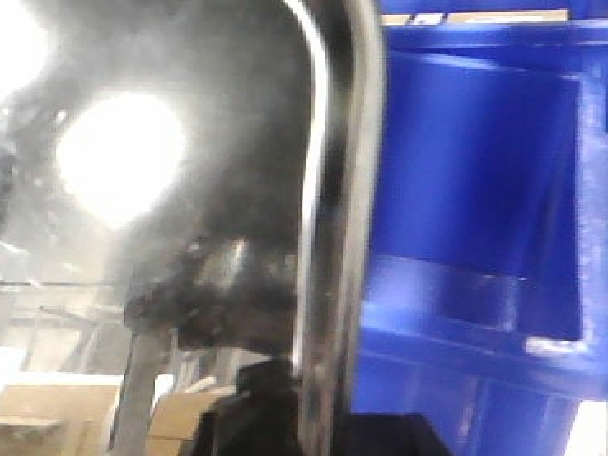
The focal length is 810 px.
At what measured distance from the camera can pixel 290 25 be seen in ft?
0.47

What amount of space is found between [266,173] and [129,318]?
42 mm

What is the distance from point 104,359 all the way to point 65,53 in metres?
0.06

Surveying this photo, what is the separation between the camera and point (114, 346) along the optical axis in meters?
0.16

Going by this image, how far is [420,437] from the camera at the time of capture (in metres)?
0.11

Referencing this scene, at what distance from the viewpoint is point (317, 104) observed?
0.474 ft

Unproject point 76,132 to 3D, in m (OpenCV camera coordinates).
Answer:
(-0.045, -0.019, 0.161)

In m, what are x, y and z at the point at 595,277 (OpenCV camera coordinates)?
(0.122, 0.021, 0.345)

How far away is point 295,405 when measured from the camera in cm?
11.7

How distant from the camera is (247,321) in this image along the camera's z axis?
0.481 ft

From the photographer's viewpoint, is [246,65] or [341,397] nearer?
[341,397]

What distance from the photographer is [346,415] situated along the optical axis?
112 millimetres

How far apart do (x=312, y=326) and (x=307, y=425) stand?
0.096 ft

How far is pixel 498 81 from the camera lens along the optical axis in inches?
23.78

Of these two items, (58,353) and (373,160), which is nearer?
(373,160)

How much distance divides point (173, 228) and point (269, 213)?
0.02 metres

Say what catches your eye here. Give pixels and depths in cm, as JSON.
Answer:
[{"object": "silver tray", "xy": [20, 211], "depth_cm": 16.6}]

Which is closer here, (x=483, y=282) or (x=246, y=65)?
(x=246, y=65)
